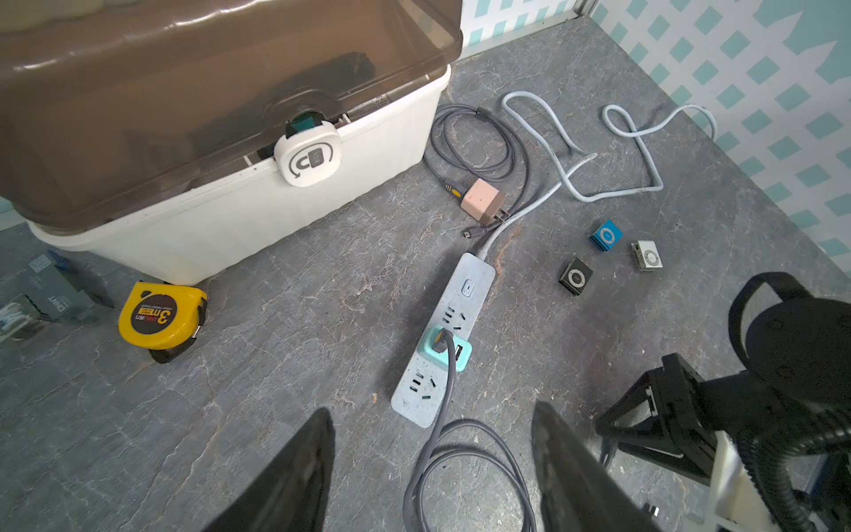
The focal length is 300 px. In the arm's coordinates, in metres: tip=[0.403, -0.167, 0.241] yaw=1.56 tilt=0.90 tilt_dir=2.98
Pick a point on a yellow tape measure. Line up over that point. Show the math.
Yellow tape measure: pixel (162, 318)
Where the gripper would land: (391, 407)
Offset right in the picture ≈ -0.211 m
Offset up in the picture ≈ 0.070 m
Picture right, in the arm's axes = (cos(yaw), sin(yaw)) = (cos(1.56), sin(1.56)) = (0.011, 1.000)
Picture up, in the arm's axes = (-sin(yaw), cos(yaw)) = (-1.000, 0.011)
Move = offset right × picture right + offset up × picture up = -0.211 × (0.011, 1.000) + 0.070 × (-1.000, 0.011) = (-0.072, -0.210) m
New position = tip + move = (0.403, -0.167) + (-0.072, -0.210) = (0.331, -0.377) m
Distance to move = √((-0.072)² + (-0.210)²) = 0.222 m
Already lined up (within 0.02 m)? 0.222 ≥ 0.02, so no
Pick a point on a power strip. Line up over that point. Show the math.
Power strip: pixel (455, 299)
Where the gripper would land: (391, 407)
Offset right in the picture ≈ 0.065 m
Offset up in the picture ≈ 0.099 m
Picture right, in the arm's axes = (cos(yaw), sin(yaw)) = (cos(1.56), sin(1.56)) = (0.011, 1.000)
Picture up, in the arm's axes = (-sin(yaw), cos(yaw)) = (-1.000, 0.011)
Move = offset right × picture right + offset up × picture up = 0.065 × (0.011, 1.000) + 0.099 × (-1.000, 0.011) = (-0.098, 0.066) m
New position = tip + move = (0.403, -0.167) + (-0.098, 0.066) = (0.305, -0.101) m
Distance to move = √((-0.098)² + 0.066²) = 0.118 m
Already lined up (within 0.02 m)? 0.118 ≥ 0.02, so no
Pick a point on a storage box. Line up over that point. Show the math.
Storage box: pixel (230, 206)
Where the gripper would land: (391, 407)
Offset right in the picture ≈ -0.137 m
Offset up in the picture ≈ 0.138 m
Picture right, in the arm's axes = (cos(yaw), sin(yaw)) = (cos(1.56), sin(1.56)) = (0.011, 1.000)
Picture up, in the arm's axes = (-sin(yaw), cos(yaw)) = (-1.000, 0.011)
Move = offset right × picture right + offset up × picture up = -0.137 × (0.011, 1.000) + 0.138 × (-1.000, 0.011) = (-0.140, -0.135) m
New position = tip + move = (0.403, -0.167) + (-0.140, -0.135) = (0.263, -0.302) m
Distance to move = √((-0.140)² + (-0.135)²) = 0.194 m
Already lined up (within 0.02 m)? 0.194 ≥ 0.02, so no
